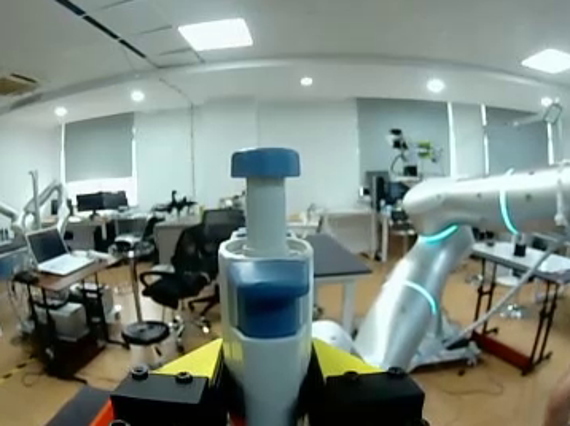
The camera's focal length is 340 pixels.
1. Quick one: depth of pixel (250,110)?
A: 31.3 feet
B: 16.8 feet
B
2. Checking: how far is pixel (513,42) from my camera right now?
A: 2.9 feet
B: 5.8 feet
C: 4.1 feet
D: 8.2 feet
D
3. Tell me the distance between the camera and pixel (19,72).
A: 8.6 feet
B: 4.6 feet
A
4. Find the depth of pixel (462,293).
A: 23.6 feet
B: 7.3 feet
C: 10.8 feet
D: 16.0 feet
C
